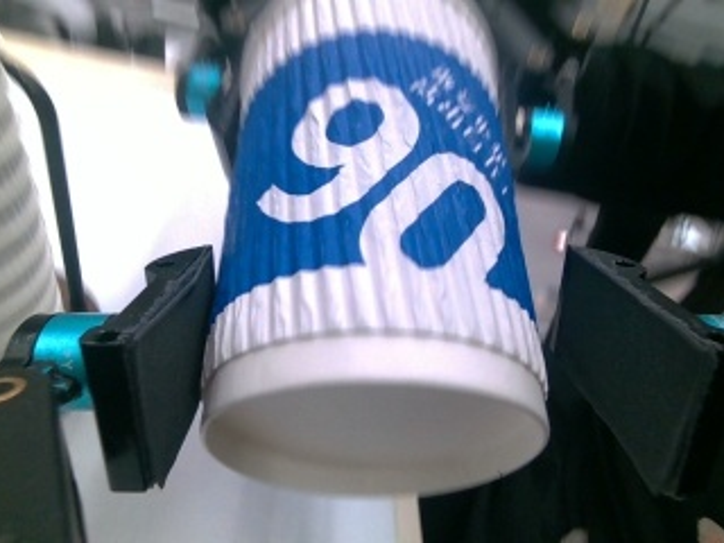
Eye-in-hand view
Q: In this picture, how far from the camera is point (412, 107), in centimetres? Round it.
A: 9
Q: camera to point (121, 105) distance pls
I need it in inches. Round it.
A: 17
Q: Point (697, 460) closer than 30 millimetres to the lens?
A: no
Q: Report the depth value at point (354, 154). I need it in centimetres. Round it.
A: 8
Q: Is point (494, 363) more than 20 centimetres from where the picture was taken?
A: no
